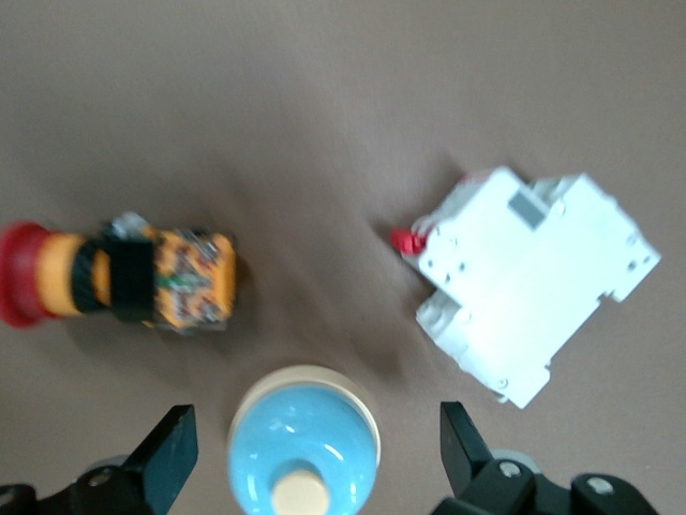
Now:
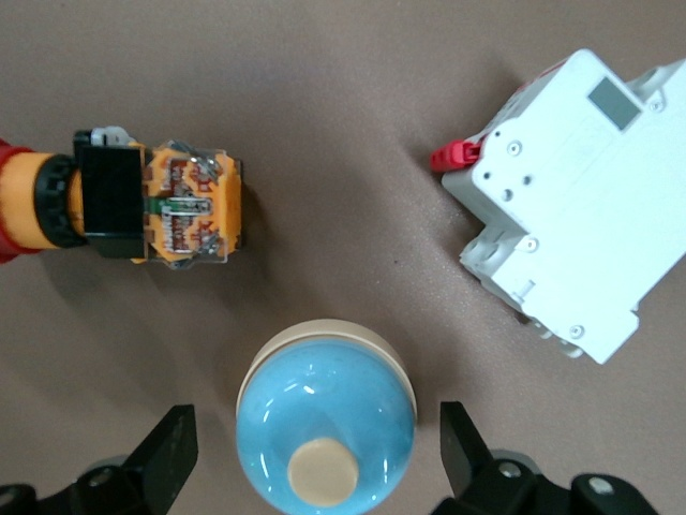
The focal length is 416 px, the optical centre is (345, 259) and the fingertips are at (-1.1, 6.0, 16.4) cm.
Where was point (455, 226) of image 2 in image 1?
[411, 289]
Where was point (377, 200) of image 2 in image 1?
[347, 268]
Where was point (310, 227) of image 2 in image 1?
[292, 290]
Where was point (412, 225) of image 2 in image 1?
[376, 288]
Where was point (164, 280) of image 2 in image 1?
[169, 336]
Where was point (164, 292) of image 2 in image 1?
[169, 345]
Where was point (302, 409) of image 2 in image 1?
[284, 445]
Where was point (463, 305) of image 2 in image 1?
[418, 353]
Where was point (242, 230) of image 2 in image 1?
[236, 295]
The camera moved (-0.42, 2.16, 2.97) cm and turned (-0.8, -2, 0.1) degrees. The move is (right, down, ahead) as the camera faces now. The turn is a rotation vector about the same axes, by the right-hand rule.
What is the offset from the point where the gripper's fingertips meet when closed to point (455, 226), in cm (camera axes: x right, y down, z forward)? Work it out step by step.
Same point in image 1: (411, 289)
Lens distortion: small
Corrected for the turn = (411, 289) rotated by (0.8, 2, -0.1) degrees = (426, 283)
Parallax in y = 283 - 226 = 57 px
Pixels from centre = 283 - 259 = 24 px
Depth = (focal length · move down - pixels from centre · move ahead) / parallax = (416 · 2.16 - 24 · 2.97) / 57 = (898.56 - 71.28) / 57 = 827.28 / 57 = 14.5 cm
Right of the camera = (x - centre x) · depth / focal length = (455 - 345) · 14.5 / 416 = 3.8 cm
Down from the camera = (y - centre y) · depth / focal length = (226 - 259) · 14.5 / 416 = -1.2 cm
From the fingertips = (right, down, depth) - fingertips = (3.8, -1.2, 14.5) - (-1.1, 6.0, 16.4) = (4.9, -7.2, -1.9) cm
Between the fingers? no
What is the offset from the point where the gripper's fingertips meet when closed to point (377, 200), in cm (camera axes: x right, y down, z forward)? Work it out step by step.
Same point in image 1: (347, 268)
Lens distortion: small
Corrected for the turn = (347, 268) rotated by (0.8, 2, -0.1) degrees = (362, 262)
Parallax in y = 262 - 200 = 62 px
Pixels from centre = 262 - 259 = 3 px
Depth = (focal length · move down - pixels from centre · move ahead) / parallax = (416 · 2.16 - 3 · 2.97) / 62 = (898.56 - 8.91) / 62 = 889.65 / 62 = 14.3 cm
Right of the camera = (x - centre x) · depth / focal length = (377 - 345) · 14.3 / 416 = 1.1 cm
Down from the camera = (y - centre y) · depth / focal length = (200 - 259) · 14.3 / 416 = -2.0 cm
From the fingertips = (right, down, depth) - fingertips = (1.1, -2.0, 14.3) - (-1.1, 6.0, 16.4) = (2.2, -8.0, -2.1) cm
Between the fingers? no
